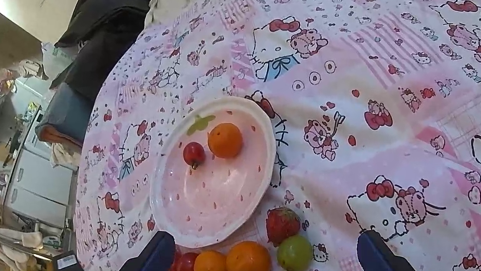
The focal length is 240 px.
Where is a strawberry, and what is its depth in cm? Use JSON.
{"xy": [282, 223], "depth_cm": 20.0}
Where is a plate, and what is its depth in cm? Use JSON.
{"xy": [202, 205], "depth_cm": 29.0}
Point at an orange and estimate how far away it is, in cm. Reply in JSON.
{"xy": [248, 259], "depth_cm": 19.7}
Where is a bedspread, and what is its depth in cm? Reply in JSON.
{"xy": [410, 68], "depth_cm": 18.6}
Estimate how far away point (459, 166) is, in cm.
13.5
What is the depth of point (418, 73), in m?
0.180
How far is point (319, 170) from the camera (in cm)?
21.6
